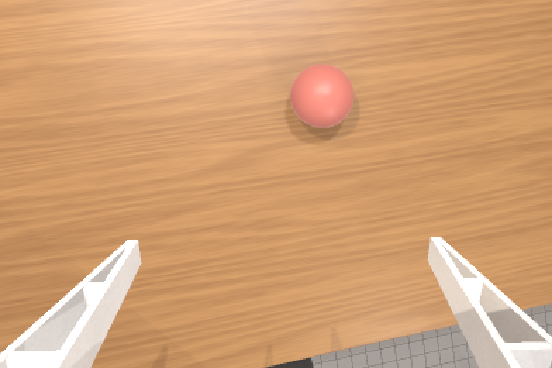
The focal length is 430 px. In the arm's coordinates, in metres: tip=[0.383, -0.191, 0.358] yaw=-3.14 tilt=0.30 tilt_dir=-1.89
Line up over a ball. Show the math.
Ball: at (321, 96)
Going straight down, the gripper lands at: (255, 147)
Offset right in the picture ≈ 0.063 m
Offset up in the picture ≈ 0.055 m
Picture right, in the arm's axes = (cos(yaw), sin(yaw)) = (cos(-3.14), sin(-3.14)) = (-1.000, -0.002)
Picture up, in the arm's axes = (-sin(yaw), cos(yaw)) = (0.002, -1.000)
Move = offset right * picture right + offset up * picture up = 0.063 * (-1.000, -0.002) + 0.055 * (0.002, -1.000) = (-0.063, -0.055) m
New position = tip + move = (0.383, -0.191) + (-0.063, -0.055) = (0.320, -0.246) m
Length of the move = sqrt((-0.063)^2 + (-0.055)^2) = 0.084 m
Lined up before the move (within 0.02 m)? 0.084 >= 0.02, so no
